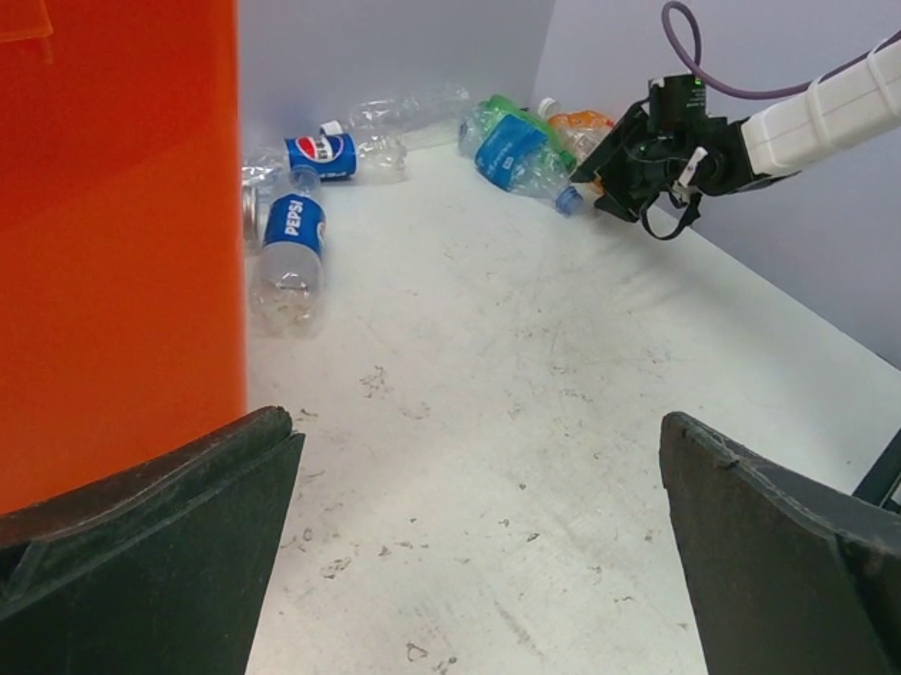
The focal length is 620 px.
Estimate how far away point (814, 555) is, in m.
0.074
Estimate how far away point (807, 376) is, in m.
0.683
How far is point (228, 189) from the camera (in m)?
0.290
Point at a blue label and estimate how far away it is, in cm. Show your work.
Location: (323, 153)
Endpoints: (289, 160), (355, 155)
Size in the image = √((355 − 289)² + (160 − 155)²) = 66 px
Physical size ≈ 7.4 cm
Depth = focal length × physical size ÷ size in the image = 620 × 7.4 ÷ 66 = 69.5 cm
